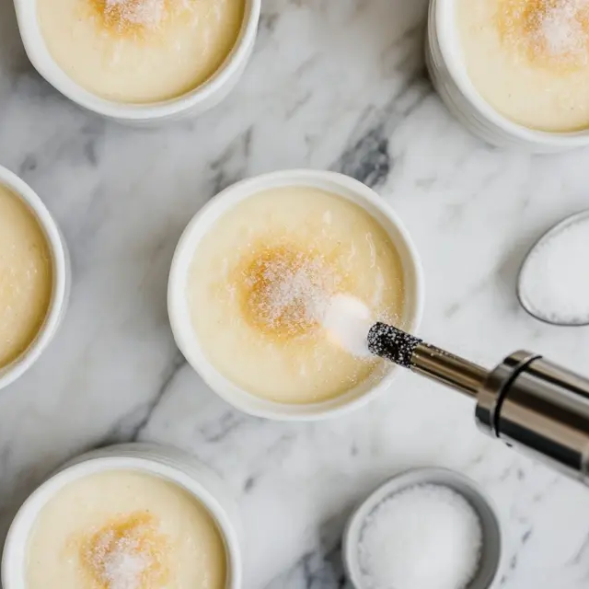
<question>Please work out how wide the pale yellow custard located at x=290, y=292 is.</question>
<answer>74 millimetres</answer>
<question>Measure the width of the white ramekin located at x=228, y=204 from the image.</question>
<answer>87 millimetres</answer>
